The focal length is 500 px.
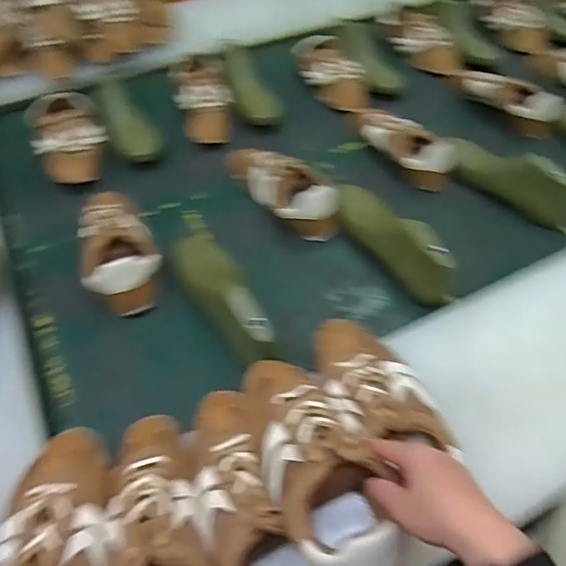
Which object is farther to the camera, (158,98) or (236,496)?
(158,98)

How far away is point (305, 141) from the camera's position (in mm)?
1034

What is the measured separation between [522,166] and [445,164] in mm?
120

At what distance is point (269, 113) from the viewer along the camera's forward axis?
99.9cm

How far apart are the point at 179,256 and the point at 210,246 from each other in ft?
0.221

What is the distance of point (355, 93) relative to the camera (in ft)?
3.403

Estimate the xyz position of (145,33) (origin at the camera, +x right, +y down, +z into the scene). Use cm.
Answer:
(-30.6, -55.5, 111.1)

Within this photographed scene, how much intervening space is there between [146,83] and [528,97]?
75.5 centimetres

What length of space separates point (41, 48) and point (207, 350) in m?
0.781

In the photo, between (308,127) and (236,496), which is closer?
(236,496)

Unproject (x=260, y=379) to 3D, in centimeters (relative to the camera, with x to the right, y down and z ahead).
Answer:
(-2.4, 10.6, 54.7)

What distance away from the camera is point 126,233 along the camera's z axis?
76.6 cm

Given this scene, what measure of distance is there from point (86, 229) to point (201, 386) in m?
0.296

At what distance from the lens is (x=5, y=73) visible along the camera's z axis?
105.0cm

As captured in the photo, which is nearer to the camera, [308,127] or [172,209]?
[172,209]

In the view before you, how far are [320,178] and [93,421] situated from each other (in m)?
0.494

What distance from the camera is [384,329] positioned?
0.685 metres

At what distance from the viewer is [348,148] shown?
95.5 centimetres

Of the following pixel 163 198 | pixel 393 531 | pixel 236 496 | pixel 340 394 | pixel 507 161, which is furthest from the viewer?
pixel 163 198

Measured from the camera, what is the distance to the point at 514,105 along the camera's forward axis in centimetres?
98.3

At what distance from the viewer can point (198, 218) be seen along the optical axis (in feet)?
2.809

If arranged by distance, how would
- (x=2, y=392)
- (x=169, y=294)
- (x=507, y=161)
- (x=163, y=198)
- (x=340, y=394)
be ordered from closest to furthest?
(x=340, y=394) < (x=2, y=392) < (x=169, y=294) < (x=507, y=161) < (x=163, y=198)

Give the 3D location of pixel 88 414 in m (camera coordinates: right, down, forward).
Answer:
(-0.255, 0.173, 0.655)
